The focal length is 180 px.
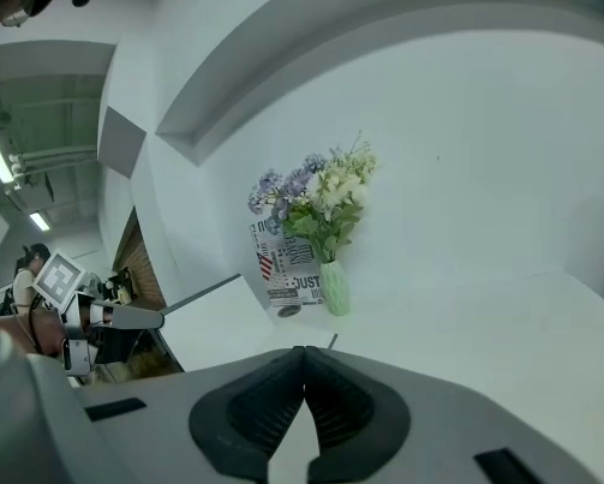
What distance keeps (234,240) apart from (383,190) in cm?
51.9

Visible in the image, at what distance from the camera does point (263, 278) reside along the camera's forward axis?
51.9 cm

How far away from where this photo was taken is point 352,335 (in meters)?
0.302

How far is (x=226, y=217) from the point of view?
648 millimetres

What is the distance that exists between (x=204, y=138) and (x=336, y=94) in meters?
0.534

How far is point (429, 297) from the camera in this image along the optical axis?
329 mm

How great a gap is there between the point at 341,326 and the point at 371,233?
0.216 meters

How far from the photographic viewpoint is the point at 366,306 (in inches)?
15.02

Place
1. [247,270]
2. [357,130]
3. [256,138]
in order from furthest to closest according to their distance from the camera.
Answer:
1. [247,270]
2. [256,138]
3. [357,130]

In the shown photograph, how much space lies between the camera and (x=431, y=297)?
32.6 cm

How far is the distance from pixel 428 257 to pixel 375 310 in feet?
0.540

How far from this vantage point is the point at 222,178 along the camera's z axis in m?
0.612

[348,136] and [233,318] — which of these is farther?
[348,136]

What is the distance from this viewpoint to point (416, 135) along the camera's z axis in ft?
1.019

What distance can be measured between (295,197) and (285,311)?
323mm

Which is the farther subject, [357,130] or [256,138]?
[256,138]

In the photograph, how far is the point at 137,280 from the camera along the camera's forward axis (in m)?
1.993

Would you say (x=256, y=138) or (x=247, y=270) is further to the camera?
(x=247, y=270)

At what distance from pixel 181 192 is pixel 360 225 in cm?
64.3

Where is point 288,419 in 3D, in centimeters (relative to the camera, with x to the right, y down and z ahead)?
(-0.8, 10.0, 7.6)

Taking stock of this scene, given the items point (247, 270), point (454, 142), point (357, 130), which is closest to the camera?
point (454, 142)

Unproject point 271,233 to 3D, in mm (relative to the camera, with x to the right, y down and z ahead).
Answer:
(-59, -17, 354)

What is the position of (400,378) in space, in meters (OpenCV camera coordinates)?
(0.045, 0.061, 0.062)
